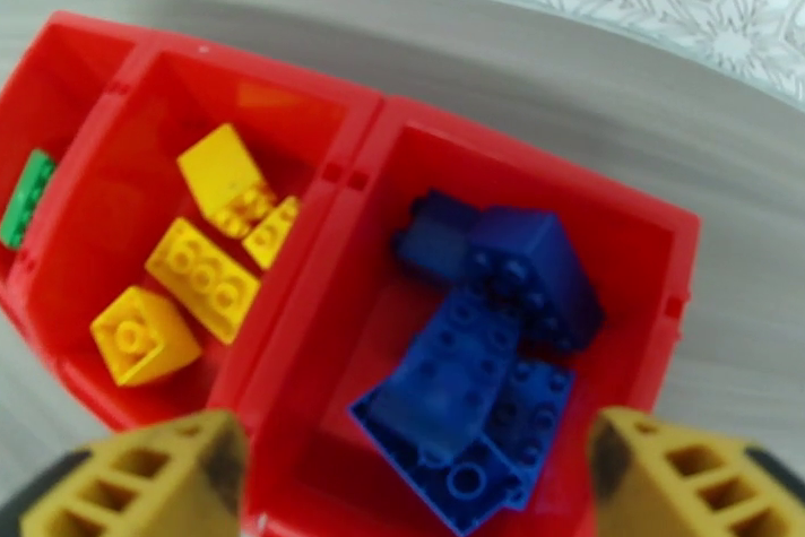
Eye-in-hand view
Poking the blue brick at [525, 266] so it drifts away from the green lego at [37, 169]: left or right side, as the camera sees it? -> Left
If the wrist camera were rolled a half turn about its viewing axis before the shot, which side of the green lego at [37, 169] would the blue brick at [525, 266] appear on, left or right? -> Left
